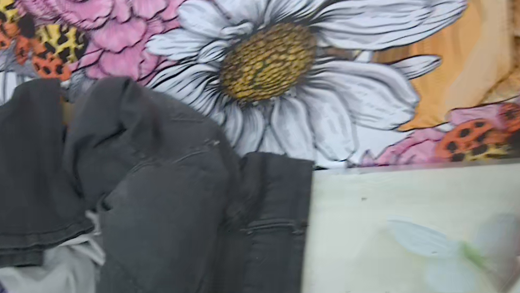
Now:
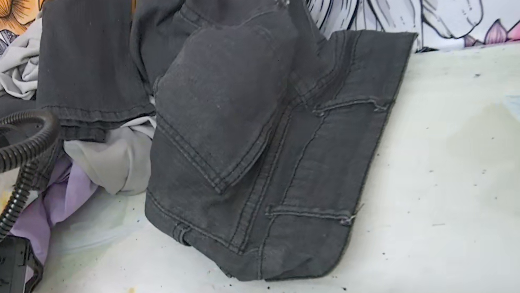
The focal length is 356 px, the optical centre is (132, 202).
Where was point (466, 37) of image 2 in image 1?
[346, 161]
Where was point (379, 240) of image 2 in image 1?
out of view
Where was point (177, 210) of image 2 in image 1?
out of view
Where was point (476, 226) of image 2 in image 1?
out of view
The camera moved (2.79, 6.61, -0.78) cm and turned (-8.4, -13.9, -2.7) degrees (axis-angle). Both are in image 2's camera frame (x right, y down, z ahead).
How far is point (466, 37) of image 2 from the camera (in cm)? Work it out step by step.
Match in image 1: (346, 161)
Lens distortion: small, but non-square pixels can throw off triangulation
Estimated depth ~ 36.7 cm
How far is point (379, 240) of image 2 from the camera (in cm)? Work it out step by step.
Match in image 1: out of view, so can't triangulate
Estimated depth ~ 26.8 cm
